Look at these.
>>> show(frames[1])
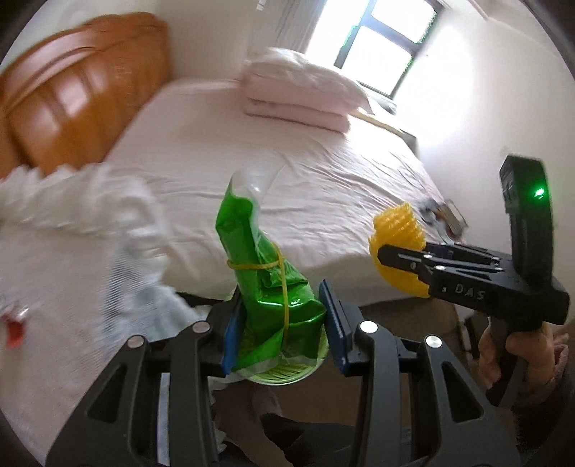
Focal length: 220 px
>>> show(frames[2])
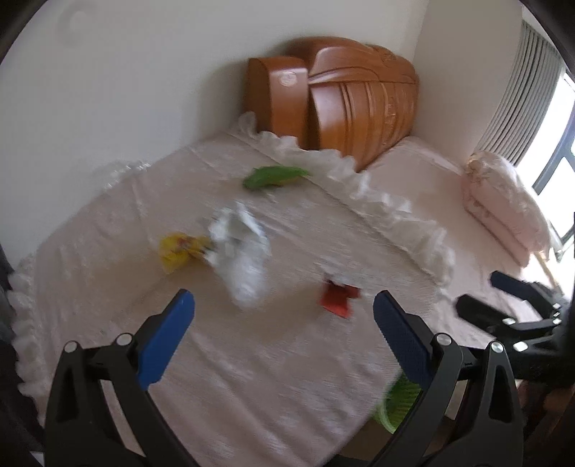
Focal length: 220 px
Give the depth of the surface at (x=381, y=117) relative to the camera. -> 0.805 metres
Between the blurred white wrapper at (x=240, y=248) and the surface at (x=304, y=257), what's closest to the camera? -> The blurred white wrapper at (x=240, y=248)
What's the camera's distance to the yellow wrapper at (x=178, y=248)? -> 0.251 metres
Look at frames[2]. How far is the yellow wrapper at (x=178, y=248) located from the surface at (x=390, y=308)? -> 0.241 metres
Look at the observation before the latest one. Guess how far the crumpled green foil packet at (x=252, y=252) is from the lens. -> 0.095 metres
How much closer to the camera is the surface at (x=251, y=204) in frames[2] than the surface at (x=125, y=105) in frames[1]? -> 0.326 metres
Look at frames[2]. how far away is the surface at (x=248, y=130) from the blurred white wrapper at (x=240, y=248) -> 0.362 metres
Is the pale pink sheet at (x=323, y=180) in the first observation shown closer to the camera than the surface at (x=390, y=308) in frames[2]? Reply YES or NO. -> NO
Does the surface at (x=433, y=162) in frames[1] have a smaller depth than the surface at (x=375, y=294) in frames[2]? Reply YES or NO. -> NO
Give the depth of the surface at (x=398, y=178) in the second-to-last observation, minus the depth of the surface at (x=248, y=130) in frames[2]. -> 0.639 metres
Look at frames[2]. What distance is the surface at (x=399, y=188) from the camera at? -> 0.938 metres
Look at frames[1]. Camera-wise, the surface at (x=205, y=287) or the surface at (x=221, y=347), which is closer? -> The surface at (x=221, y=347)
